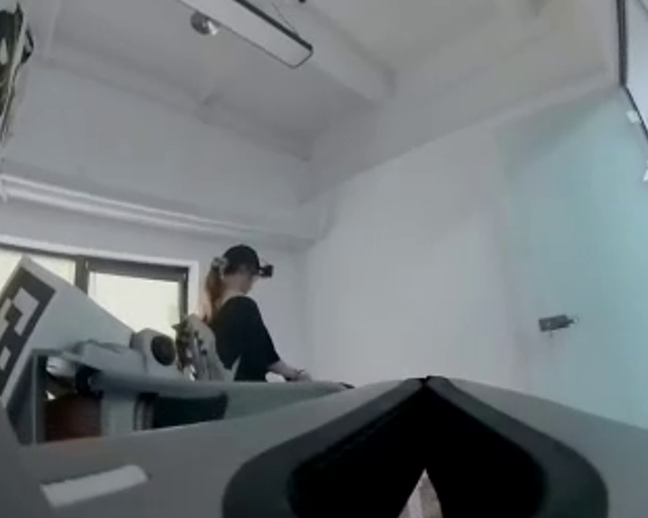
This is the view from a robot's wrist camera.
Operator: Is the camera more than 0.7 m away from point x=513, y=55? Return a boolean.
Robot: True
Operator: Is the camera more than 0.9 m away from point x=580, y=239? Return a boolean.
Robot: True
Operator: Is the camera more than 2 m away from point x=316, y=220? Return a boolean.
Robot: True
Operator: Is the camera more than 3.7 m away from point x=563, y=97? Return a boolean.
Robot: False
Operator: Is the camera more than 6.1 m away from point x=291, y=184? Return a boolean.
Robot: False
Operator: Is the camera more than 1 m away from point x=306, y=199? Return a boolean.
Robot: True
